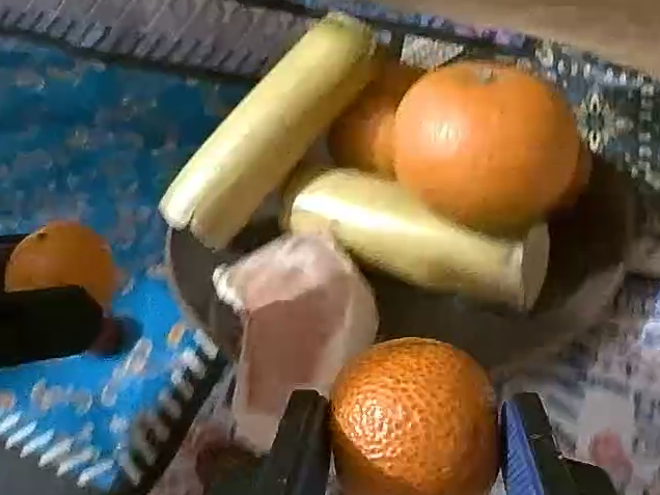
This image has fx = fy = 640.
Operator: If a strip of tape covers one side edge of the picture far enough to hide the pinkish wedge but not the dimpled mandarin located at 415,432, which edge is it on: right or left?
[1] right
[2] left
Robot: 2
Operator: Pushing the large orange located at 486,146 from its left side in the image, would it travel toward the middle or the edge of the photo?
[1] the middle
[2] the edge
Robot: 2
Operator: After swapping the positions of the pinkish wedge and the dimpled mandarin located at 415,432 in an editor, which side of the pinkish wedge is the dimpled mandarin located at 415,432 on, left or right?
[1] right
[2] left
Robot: 2
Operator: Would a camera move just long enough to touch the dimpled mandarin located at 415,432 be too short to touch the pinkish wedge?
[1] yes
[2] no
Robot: 1
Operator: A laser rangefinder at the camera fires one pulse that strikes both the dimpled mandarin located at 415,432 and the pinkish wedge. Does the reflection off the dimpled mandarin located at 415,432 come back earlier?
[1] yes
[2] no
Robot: 1
